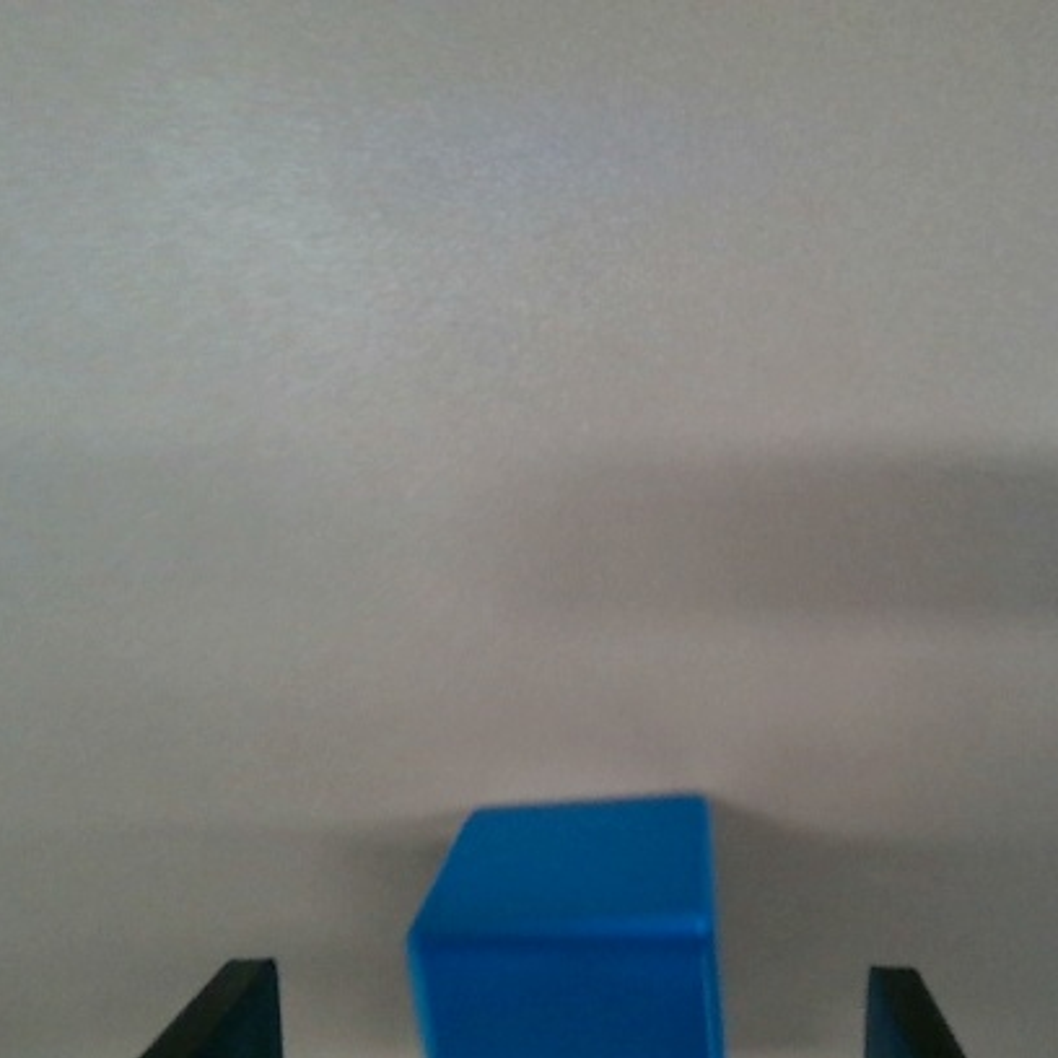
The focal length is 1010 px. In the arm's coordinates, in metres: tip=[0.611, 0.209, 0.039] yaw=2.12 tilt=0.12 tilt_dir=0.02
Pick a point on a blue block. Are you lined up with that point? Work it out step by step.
Blue block: at (574, 991)
Where the gripper would land: (583, 991)
Offset right in the image ~ -0.001 m
Offset up in the image ~ 0.002 m
Image right, in the arm's axes = (cos(yaw), sin(yaw)) = (cos(2.12), sin(2.12)) = (-0.522, 0.853)
Image up, in the arm's axes = (-sin(yaw), cos(yaw)) = (-0.853, -0.522)
Move = offset right * image right + offset up * image up = -0.001 * (-0.522, 0.853) + 0.002 * (-0.853, -0.522) = (-0.001, -0.002) m
Target = tip + move = (0.611, 0.209) + (-0.001, -0.002) = (0.610, 0.207) m
Distance to move = sqrt((-0.001)**2 + (-0.002)**2) = 0.002 m
Lined up (within 0.02 m)? 0.002 < 0.02, so yes
